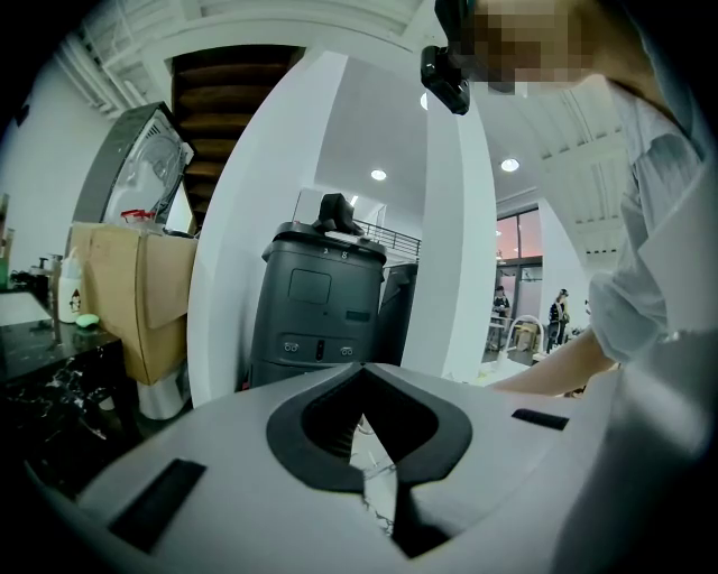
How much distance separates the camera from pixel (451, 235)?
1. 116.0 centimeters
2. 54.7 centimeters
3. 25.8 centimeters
2
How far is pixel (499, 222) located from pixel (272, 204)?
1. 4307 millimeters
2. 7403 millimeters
2
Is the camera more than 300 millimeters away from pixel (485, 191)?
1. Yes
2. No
1
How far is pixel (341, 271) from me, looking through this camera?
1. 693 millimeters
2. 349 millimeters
1
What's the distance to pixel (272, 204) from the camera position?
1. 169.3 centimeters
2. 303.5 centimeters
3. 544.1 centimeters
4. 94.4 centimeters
4
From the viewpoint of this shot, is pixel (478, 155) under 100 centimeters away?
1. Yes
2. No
1
